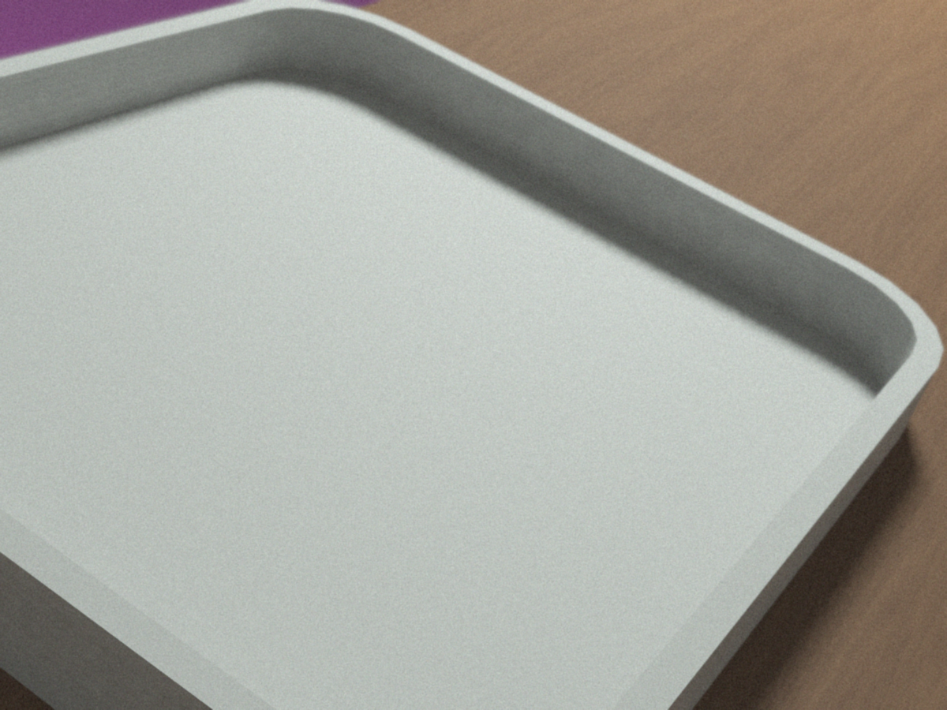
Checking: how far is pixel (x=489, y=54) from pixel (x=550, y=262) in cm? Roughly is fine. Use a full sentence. The direct distance between pixel (x=489, y=54) and pixel (x=550, y=262) works out to 15 cm.
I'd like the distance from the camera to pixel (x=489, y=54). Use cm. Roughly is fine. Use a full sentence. In camera coordinates, pixel (x=489, y=54) has a depth of 55 cm.
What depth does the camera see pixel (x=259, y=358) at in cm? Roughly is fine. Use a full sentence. As far as I can tell, pixel (x=259, y=358) is 34 cm from the camera.
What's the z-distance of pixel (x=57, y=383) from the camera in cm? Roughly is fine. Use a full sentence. The distance from the camera to pixel (x=57, y=383) is 32 cm.
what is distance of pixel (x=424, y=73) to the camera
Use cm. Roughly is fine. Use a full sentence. From where the picture was taken, pixel (x=424, y=73) is about 48 cm away.
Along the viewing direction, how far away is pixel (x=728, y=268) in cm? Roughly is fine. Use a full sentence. The range from the camera to pixel (x=728, y=268) is 44 cm.
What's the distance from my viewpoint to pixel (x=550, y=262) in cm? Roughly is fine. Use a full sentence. From where the picture was taken, pixel (x=550, y=262) is about 42 cm away.
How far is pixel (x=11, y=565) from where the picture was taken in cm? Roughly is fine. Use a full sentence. From where the picture was taken, pixel (x=11, y=565) is about 24 cm away.
